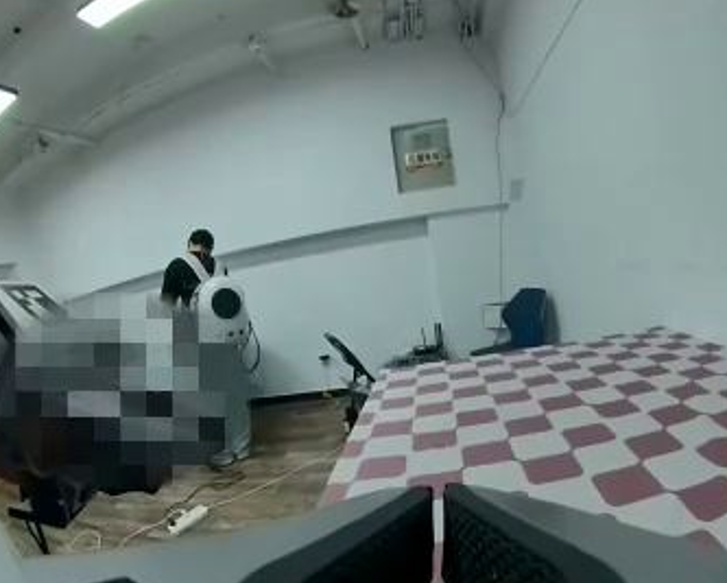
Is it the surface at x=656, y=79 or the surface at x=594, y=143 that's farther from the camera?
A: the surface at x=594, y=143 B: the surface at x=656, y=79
A

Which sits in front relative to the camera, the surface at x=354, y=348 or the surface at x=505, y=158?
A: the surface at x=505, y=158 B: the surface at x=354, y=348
A

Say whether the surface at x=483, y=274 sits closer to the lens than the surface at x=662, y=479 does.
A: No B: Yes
A

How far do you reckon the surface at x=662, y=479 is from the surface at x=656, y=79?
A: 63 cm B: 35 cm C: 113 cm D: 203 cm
C

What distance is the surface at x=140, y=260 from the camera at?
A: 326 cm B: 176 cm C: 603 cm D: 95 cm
A

